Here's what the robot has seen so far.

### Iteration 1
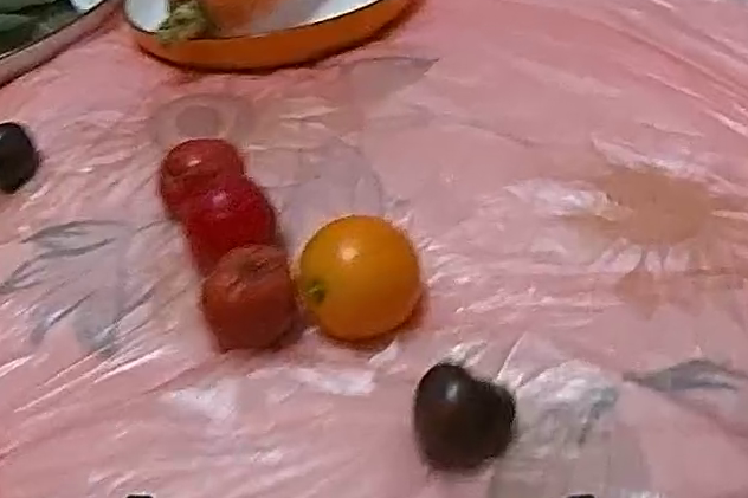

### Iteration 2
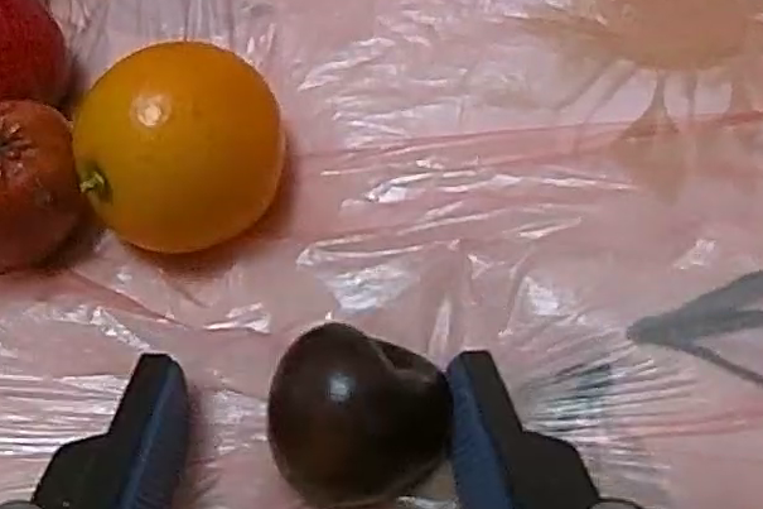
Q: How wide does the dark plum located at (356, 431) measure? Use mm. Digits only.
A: 27
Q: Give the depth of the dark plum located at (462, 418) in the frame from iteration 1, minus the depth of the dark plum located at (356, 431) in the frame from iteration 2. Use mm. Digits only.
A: 84
